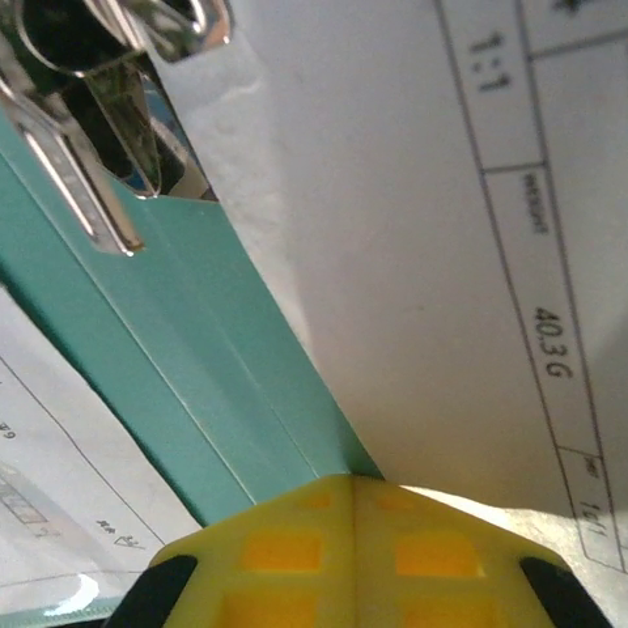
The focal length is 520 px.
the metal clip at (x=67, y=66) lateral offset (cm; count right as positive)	-2.9
